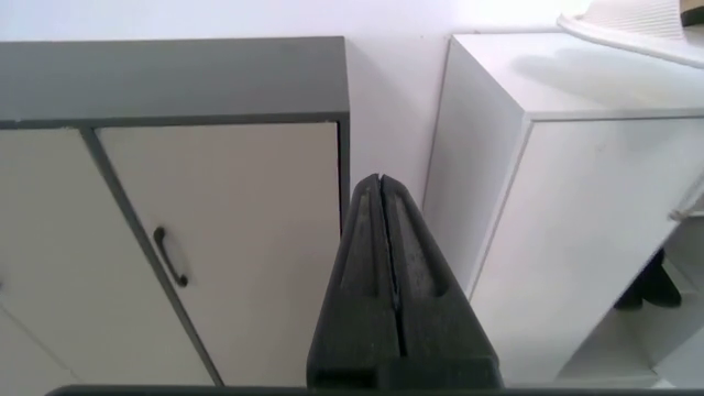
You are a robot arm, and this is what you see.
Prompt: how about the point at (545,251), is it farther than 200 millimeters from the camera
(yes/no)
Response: Yes.

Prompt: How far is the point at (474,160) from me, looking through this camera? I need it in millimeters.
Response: 456 millimeters.

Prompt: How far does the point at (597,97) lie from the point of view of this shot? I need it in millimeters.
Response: 341 millimeters.

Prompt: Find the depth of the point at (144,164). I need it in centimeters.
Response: 35 centimeters.

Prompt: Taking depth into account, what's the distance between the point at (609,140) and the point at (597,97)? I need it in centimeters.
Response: 4 centimeters.

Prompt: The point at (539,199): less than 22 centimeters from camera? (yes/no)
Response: No.

